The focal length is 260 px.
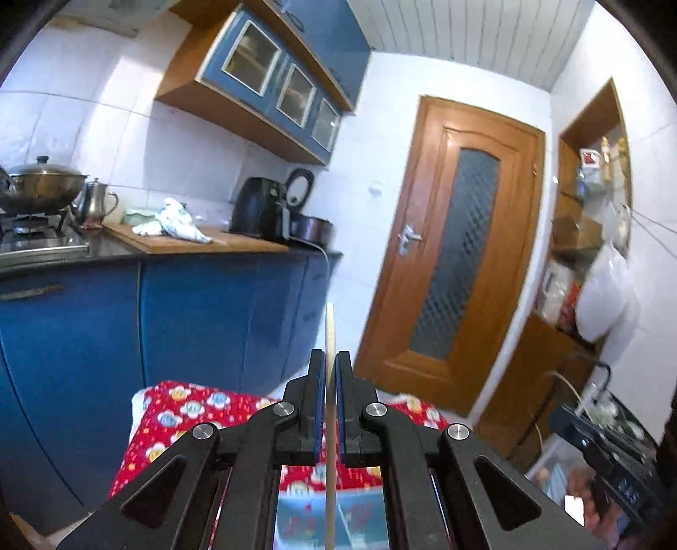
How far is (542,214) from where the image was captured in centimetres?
113.5

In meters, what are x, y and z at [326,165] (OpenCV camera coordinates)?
(-0.038, -0.801, 1.553)

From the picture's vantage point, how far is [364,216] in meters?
1.540

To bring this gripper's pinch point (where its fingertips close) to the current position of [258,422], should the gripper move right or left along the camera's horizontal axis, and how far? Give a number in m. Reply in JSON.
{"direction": "left", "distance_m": 0.022}

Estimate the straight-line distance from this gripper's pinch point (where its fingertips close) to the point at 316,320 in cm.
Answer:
151.2

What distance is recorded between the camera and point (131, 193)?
2.460 feet

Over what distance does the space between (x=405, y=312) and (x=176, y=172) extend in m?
1.416

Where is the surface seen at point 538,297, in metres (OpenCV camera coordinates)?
(1.090, 0.041, 1.074)

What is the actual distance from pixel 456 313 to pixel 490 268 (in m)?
0.332

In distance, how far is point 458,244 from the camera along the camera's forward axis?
1356 millimetres

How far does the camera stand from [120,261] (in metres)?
0.414

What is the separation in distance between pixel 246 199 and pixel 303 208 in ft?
1.888

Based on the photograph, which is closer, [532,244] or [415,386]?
[532,244]

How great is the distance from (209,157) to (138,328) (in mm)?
921

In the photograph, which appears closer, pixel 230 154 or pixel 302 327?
pixel 230 154

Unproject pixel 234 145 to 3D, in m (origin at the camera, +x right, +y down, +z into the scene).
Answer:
(-0.517, -0.759, 1.152)

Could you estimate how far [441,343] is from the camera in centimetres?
146.4

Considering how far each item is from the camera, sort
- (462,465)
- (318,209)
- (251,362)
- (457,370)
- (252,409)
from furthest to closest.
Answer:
(318,209)
(457,370)
(251,362)
(252,409)
(462,465)

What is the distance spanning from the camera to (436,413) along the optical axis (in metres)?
0.507

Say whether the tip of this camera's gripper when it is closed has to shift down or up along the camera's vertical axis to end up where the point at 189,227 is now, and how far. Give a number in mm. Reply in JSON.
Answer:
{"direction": "up", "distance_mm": 202}

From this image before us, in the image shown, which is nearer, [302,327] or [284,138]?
[284,138]

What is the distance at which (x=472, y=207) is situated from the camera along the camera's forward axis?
1.298 metres

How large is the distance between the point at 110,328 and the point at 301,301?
98.6cm

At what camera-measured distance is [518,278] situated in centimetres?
124.5

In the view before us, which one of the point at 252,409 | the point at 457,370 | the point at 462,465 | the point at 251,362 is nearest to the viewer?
the point at 462,465

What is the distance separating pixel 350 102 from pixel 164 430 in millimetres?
1787

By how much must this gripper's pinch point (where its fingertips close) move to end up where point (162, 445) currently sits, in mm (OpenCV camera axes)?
(-235, 181, 125)
